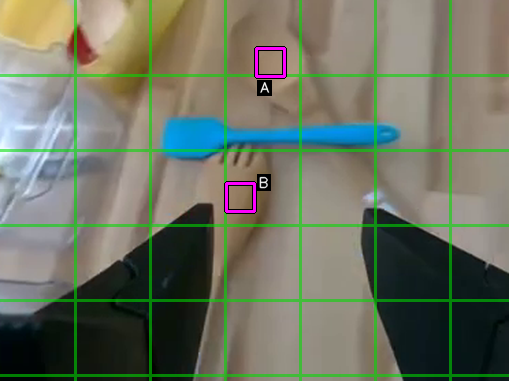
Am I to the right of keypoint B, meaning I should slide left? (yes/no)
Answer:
yes
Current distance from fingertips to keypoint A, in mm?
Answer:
323 millimeters
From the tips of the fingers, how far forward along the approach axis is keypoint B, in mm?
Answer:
245 millimeters
